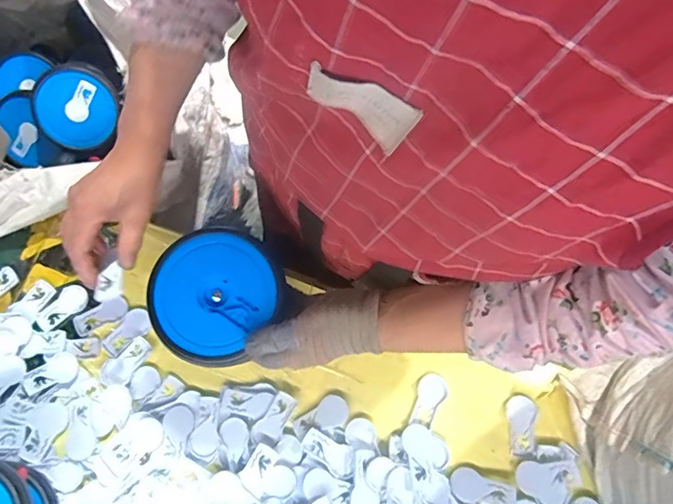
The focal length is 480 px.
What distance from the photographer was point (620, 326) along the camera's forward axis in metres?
0.343

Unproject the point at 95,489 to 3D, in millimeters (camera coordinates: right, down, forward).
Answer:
(-262, 258, 496)

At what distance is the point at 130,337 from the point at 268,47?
0.408 m

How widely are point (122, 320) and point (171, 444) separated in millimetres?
154

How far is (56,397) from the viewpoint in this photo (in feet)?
1.716

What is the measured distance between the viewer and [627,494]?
18.86 inches

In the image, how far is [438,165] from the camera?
0.258 m

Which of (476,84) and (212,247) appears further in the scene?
(212,247)

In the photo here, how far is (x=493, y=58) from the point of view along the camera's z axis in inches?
8.02

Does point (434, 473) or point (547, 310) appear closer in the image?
point (547, 310)

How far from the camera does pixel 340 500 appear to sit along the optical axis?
19.55 inches

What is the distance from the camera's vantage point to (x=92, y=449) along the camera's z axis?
0.500 m

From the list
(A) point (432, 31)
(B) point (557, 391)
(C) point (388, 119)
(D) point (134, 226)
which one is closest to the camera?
(A) point (432, 31)

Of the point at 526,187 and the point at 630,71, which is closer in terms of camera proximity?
the point at 630,71

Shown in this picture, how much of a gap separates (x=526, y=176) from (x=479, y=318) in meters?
0.178

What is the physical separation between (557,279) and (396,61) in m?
0.223

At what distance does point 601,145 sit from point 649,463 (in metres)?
0.369

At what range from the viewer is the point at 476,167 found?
245mm

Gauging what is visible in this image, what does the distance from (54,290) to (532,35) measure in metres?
0.569

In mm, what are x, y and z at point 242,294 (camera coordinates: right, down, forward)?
(-92, 41, 457)

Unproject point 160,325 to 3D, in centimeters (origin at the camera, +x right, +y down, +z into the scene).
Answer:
(-16.9, 7.1, 44.4)

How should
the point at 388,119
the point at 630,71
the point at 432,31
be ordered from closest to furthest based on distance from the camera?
1. the point at 630,71
2. the point at 432,31
3. the point at 388,119

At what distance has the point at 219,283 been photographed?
1.504 feet
